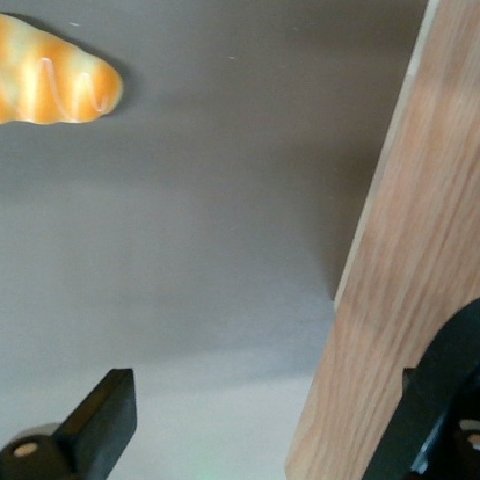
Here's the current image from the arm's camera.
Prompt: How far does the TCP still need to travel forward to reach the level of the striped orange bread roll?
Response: 10.2 cm.

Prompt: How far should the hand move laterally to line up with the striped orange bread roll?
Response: 14.1 cm left.

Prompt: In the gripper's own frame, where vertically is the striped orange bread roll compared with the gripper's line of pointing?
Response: 11.4 cm up.

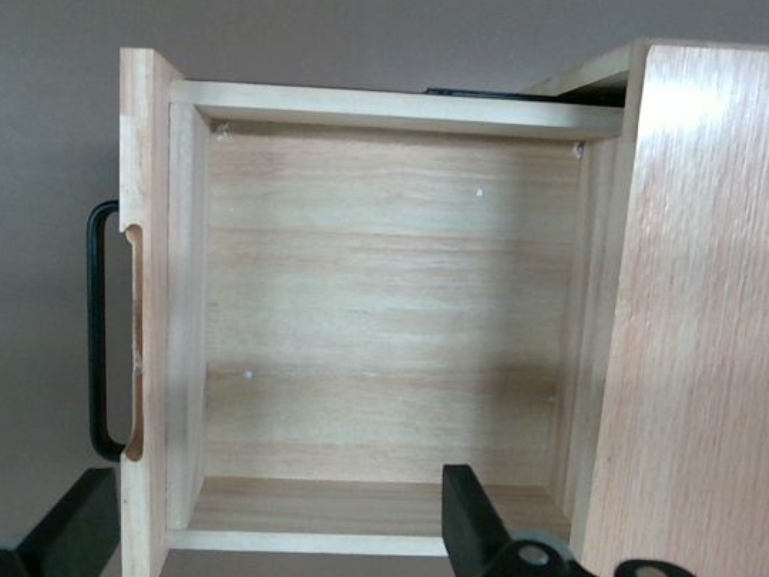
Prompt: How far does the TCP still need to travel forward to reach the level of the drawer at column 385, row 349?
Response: 23.6 cm.

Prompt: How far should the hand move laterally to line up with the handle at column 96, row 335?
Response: 12.4 cm left.

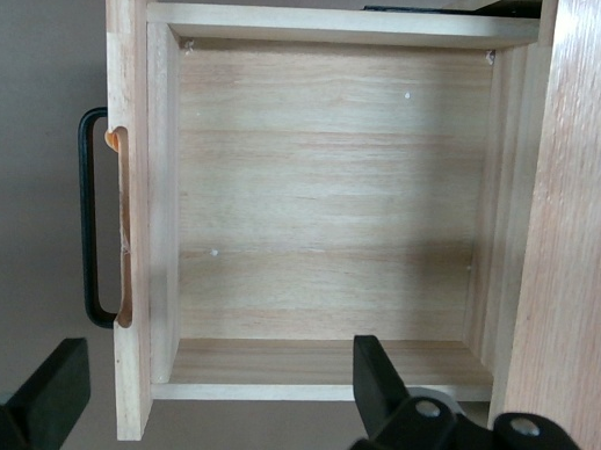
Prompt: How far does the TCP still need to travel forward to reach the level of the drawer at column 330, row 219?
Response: 22.5 cm.

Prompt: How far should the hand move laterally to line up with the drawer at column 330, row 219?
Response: 8.1 cm right.

